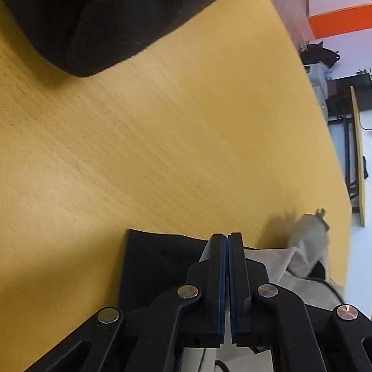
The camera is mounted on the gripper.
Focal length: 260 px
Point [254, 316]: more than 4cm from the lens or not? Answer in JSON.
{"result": true}
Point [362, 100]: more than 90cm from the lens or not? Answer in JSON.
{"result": true}
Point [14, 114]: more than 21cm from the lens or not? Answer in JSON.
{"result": false}
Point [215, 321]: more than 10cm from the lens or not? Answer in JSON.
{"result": false}
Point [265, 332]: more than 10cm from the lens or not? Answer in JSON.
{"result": false}
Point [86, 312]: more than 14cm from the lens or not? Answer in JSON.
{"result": false}
